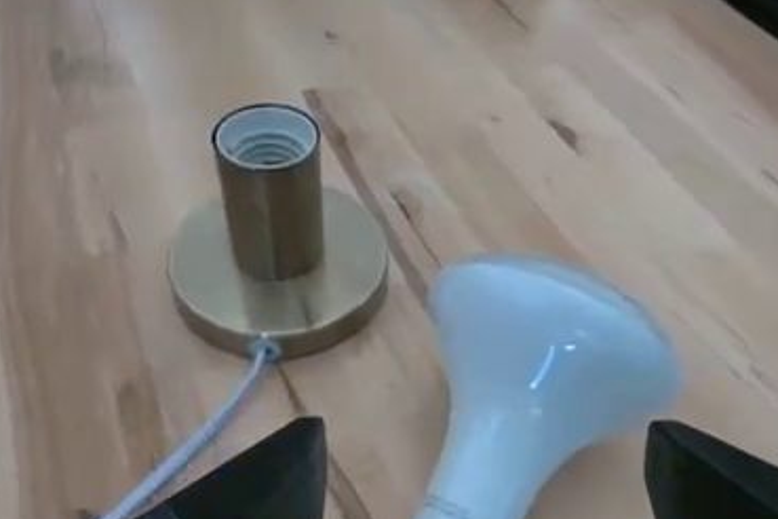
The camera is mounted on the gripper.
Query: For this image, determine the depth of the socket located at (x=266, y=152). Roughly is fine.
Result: Around 25 centimetres
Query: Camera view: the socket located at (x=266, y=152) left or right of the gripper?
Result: Left
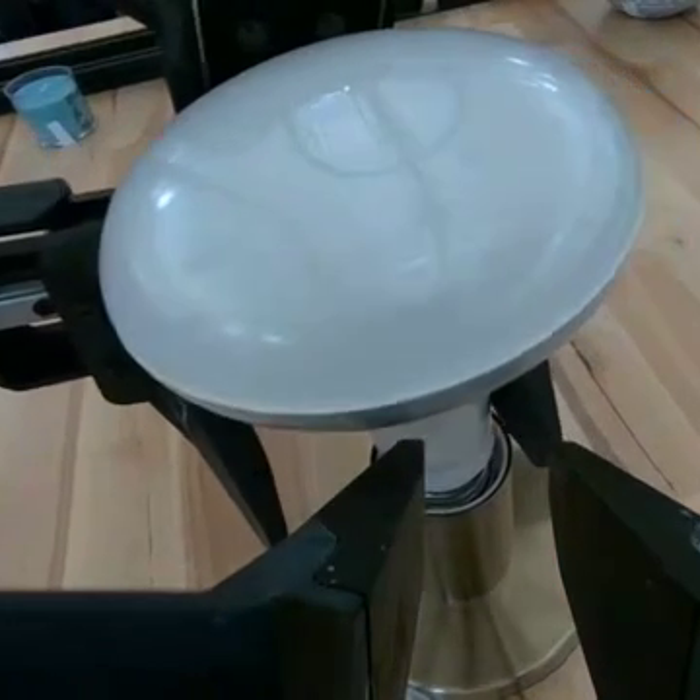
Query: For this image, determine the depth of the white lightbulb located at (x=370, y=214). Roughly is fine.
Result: Around 11 centimetres
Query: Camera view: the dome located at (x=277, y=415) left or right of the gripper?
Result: Left
